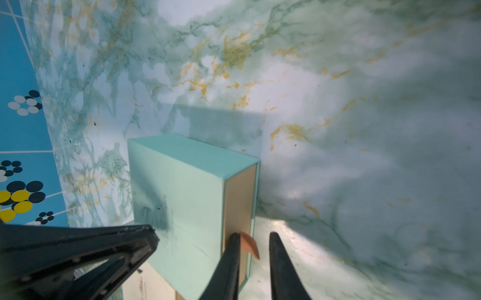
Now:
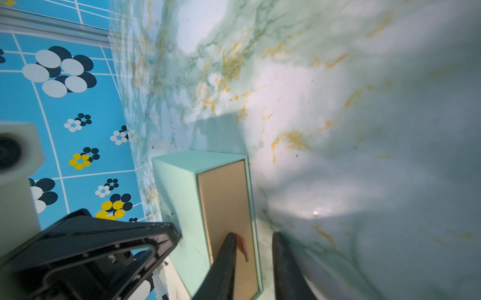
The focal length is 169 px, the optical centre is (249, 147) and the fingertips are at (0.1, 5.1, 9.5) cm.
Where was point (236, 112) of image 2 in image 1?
[234, 100]
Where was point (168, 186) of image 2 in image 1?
[156, 179]
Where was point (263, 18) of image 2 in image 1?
[278, 19]
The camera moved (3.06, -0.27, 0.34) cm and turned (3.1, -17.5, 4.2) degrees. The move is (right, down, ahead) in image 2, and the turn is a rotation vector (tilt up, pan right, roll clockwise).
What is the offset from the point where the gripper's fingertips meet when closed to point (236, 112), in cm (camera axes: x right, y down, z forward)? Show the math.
In image 1: (234, 100)
Lens distortion: small
Without the rotation = (234, 100) rotated by (-3.1, 17.5, -4.2) degrees = (283, 108)
Shift in x = 283 - 236 = 47 px
Pixels from centre = 283 - 249 = 34 px
Depth = (focal length · move right - pixels from centre · move ahead) / shift = (169 · 3.06 - 34 · 0.34) / 47 = (517.14 - 11.56) / 47 = 505.58 / 47 = 10.8 cm
Right of the camera ≈ -0.8 cm
Down from the camera ≈ -2.0 cm
Offset = (right, down, depth) - fingertips = (-0.8, -2.0, 10.8) - (0.1, 5.1, 9.5) = (-0.9, -7.1, 1.3) cm
Between the fingers? no
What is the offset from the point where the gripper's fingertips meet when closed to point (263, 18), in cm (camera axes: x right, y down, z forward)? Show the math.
In image 1: (278, 19)
Lens distortion: small
Without the rotation = (278, 19) rotated by (-3.1, 17.5, -4.2) degrees = (323, 18)
Shift in x = 323 - 263 = 60 px
Pixels from centre = 323 - 249 = 74 px
Depth = (focal length · move right - pixels from centre · move ahead) / shift = (169 · 3.06 - 74 · 0.34) / 60 = (517.14 - 25.16) / 60 = 491.98 / 60 = 8.2 cm
Right of the camera ≈ 0.7 cm
Down from the camera ≈ -5.9 cm
Offset = (right, down, depth) - fingertips = (0.7, -5.9, 8.2) - (0.1, 5.1, 9.5) = (0.6, -11.0, -1.3) cm
Between the fingers? no
